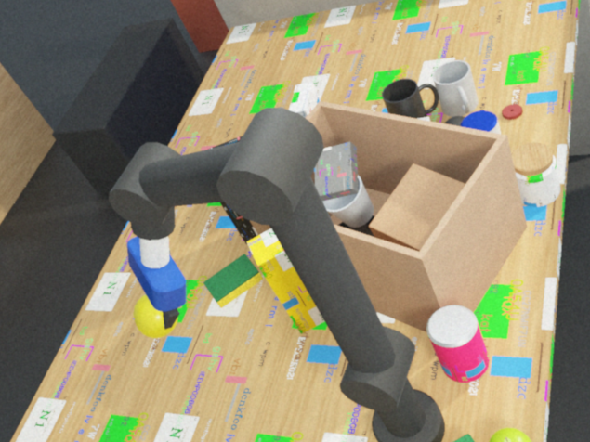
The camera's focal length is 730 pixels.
(1) Give the depth of the can seen at (458, 344) relative to the camera.
Solution: 105.1 cm.
(2) Judging from the image, how far is the gear seen at (512, 111) from the point at (470, 133)?
Solution: 35.6 cm.
(3) Is the box seen at (337, 172) or is the point at (303, 247) the farther one from the camera?
Solution: The box seen at (337, 172).
